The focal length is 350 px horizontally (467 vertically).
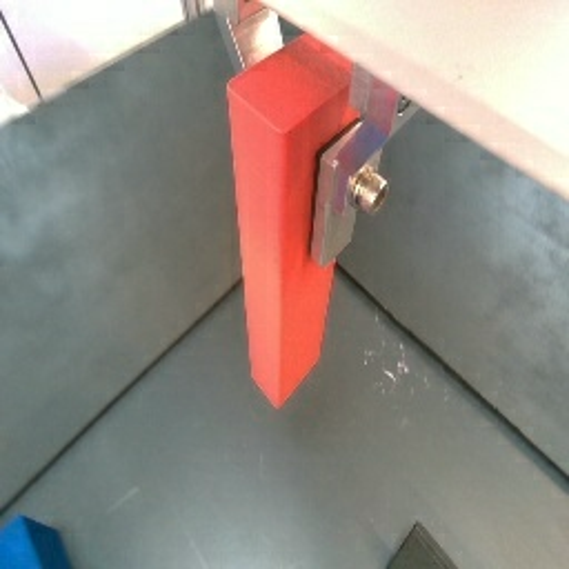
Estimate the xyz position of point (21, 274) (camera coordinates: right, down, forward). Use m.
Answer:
(-0.227, -0.008, 0.304)

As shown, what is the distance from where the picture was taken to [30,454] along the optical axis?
31.0cm

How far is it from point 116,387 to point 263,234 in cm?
27.2

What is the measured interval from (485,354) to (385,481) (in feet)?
0.42

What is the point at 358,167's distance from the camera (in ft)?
0.38

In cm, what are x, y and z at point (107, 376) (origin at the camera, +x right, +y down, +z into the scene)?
(-16.7, 6.6, 34.0)

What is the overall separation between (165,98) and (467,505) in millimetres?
401

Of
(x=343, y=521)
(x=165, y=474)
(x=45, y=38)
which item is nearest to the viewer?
(x=343, y=521)

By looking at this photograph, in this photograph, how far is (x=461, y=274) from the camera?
330mm

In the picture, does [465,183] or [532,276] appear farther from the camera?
[465,183]

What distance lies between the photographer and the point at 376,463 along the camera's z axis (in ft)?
1.01

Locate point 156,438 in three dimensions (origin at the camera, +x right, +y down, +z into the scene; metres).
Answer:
(-0.115, 0.108, 0.329)

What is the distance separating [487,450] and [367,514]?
0.12 metres

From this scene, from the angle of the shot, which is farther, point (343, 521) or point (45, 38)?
point (45, 38)

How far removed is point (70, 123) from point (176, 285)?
15.0cm

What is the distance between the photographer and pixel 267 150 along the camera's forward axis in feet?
0.37

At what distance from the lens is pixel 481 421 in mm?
318

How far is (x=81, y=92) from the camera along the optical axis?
32.3cm

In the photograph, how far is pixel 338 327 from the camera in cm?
37.4

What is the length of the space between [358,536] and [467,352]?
16.2cm

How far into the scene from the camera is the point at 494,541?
27.4 centimetres

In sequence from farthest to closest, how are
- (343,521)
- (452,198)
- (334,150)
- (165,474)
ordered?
1. (452,198)
2. (165,474)
3. (343,521)
4. (334,150)

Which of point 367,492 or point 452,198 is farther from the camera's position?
point 452,198
